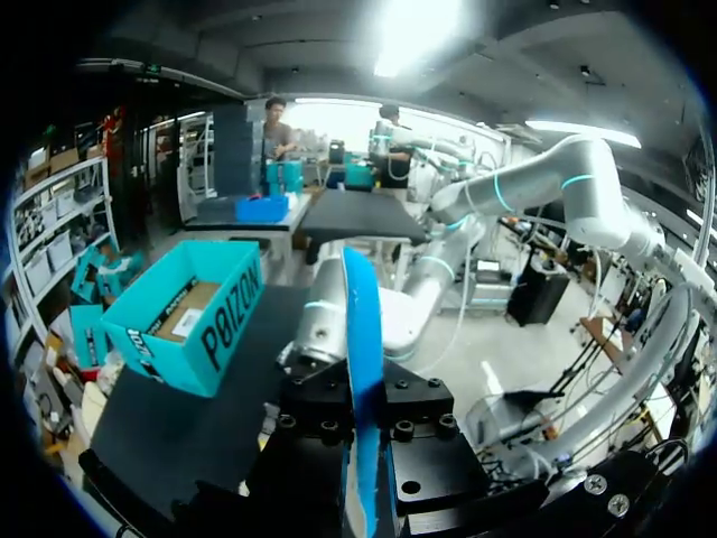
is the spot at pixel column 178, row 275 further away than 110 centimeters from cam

no

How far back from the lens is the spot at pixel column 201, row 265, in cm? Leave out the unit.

61.8

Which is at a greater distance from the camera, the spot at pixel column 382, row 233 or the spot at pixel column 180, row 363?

spot at pixel column 382, row 233

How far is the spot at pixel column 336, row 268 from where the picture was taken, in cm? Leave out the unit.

43.5

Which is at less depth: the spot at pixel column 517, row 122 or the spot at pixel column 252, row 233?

spot at pixel column 252, row 233

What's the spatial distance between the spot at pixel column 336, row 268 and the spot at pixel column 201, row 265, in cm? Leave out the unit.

49.9

